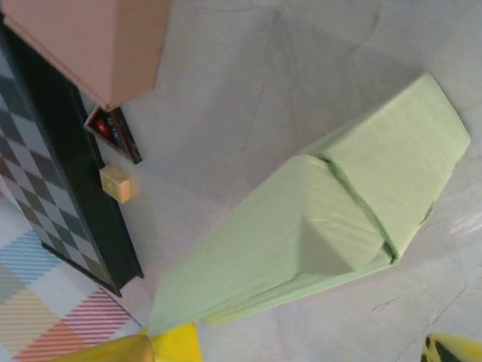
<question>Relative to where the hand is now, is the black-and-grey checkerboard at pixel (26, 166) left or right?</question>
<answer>left</answer>
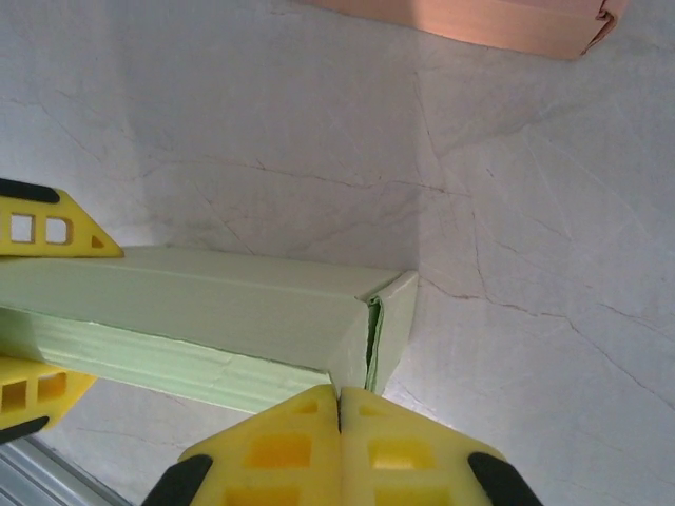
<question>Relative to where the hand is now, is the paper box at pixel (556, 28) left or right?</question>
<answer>right</answer>
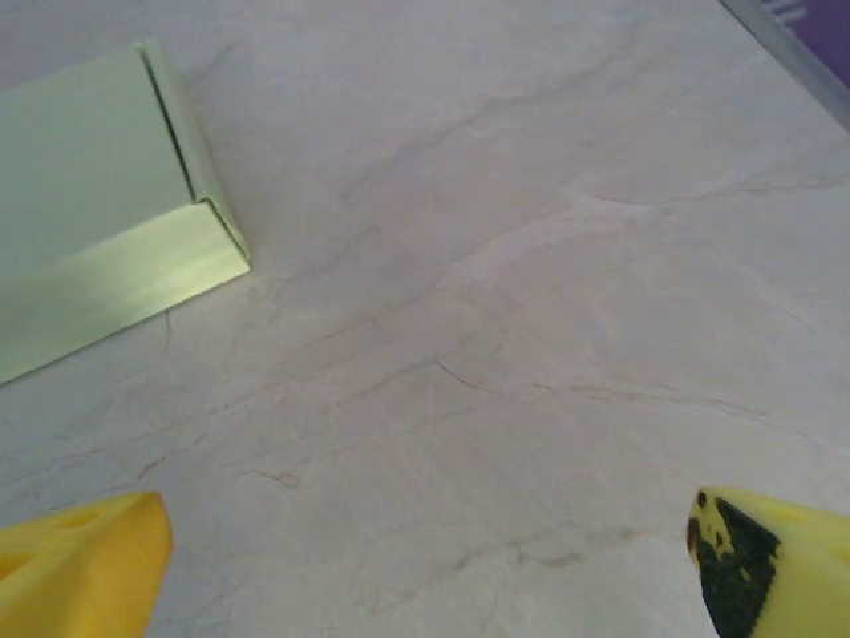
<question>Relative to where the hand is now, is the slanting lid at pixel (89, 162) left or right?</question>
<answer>left</answer>
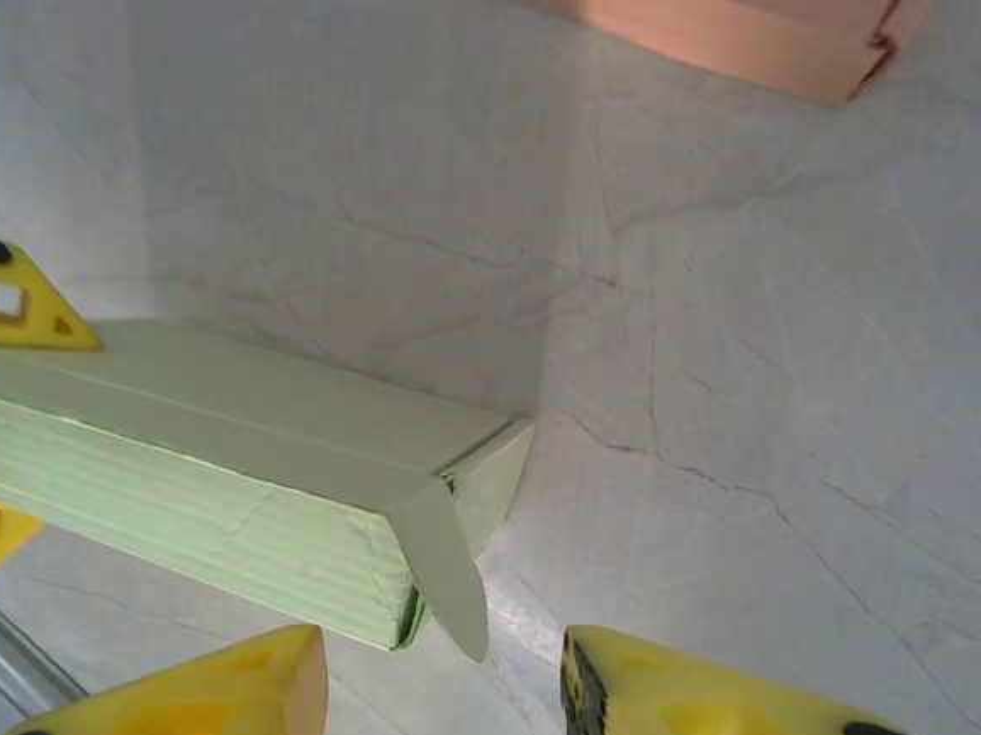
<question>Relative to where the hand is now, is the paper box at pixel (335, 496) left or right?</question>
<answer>left</answer>
